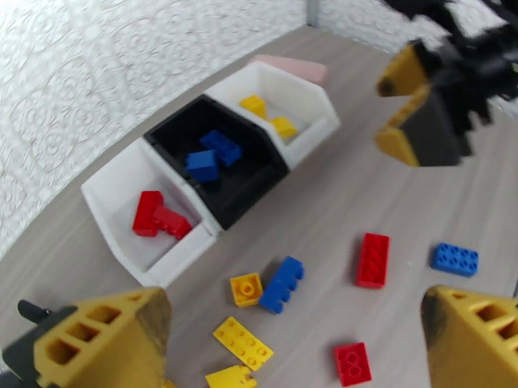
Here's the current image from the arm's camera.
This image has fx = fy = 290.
Of the yellow brick at pixel (257, 103) and the yellow lego at pixel (231, 333), the fingers are closer to the yellow lego.
Pointing the TCP at the red lego at pixel (351, 357) means moving it in the image down.
From the hand's current position, the red lego at pixel (351, 357) is to the right.
From where the picture was taken, the red lego at pixel (351, 357) is about 24.3 cm away.
